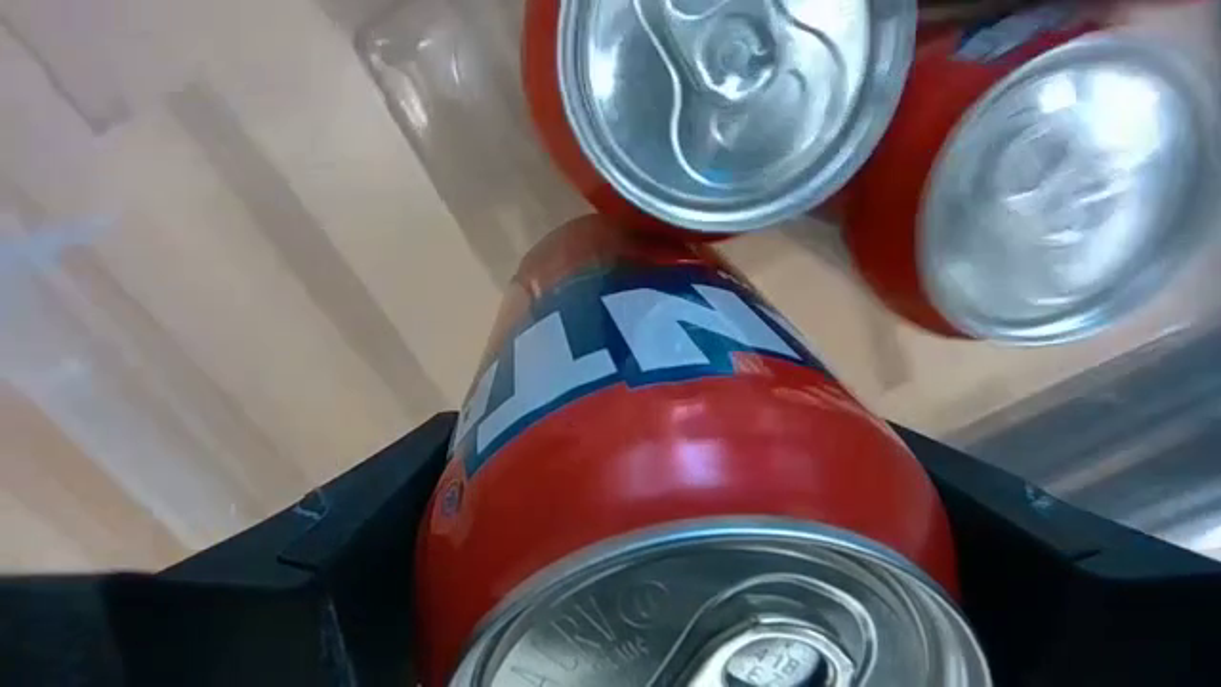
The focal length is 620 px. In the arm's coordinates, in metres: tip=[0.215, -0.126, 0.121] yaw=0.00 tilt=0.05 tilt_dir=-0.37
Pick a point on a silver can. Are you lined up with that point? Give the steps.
Silver can: pixel (756, 602)
Going straight down, the gripper lands at: (666, 448)
Gap right in the image ≈ 0.003 m
Gap up in the image ≈ 0.008 m (measured in the arm's xy plane; from this camera angle, the point appears below the landing spot)
Image right, in the arm's axes = (cos(yaw), sin(yaw)) = (cos(0.00), sin(0.00)) = (1.000, 0.000)
Image up, in the arm's axes = (-sin(yaw), cos(yaw)) = (0.000, 1.000)
Move = gap right × image right + gap up × image up = 0.003 × (1.000, 0.000) + 0.008 × (0.000, 1.000) = (0.003, 0.008) m
New position = tip + move = (0.215, -0.126) + (0.003, 0.008) = (0.218, -0.118) m
Length of the move = √(0.003² + 0.008²) = 0.009 m
Lined up (within 0.02 m)? 0.009 < 0.02, so yes
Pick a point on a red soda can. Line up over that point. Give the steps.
Red soda can: pixel (683, 531)
Going straight down, the gripper lands at: (666, 448)
Gap right in the image ≈ -0.005 m (measured in the arm's xy plane; from this camera angle, the point appears right of the landing spot)
Gap up in the image ≈ 0.018 m (measured in the arm's xy plane; from this camera angle, the point appears below the landing spot)
Image right, in the arm's axes = (cos(yaw), sin(yaw)) = (cos(0.00), sin(0.00)) = (1.000, 0.000)
Image up, in the arm's axes = (-sin(yaw), cos(yaw)) = (0.000, 1.000)
Move = gap right × image right + gap up × image up = -0.005 × (1.000, 0.000) + 0.018 × (0.000, 1.000) = (-0.005, 0.018) m
New position = tip + move = (0.215, -0.126) + (-0.005, 0.018) = (0.210, -0.108) m
Length of the move = √((-0.005)² + 0.018²) = 0.019 m
Already lined up (within 0.02 m)? 0.019 < 0.02, so yes
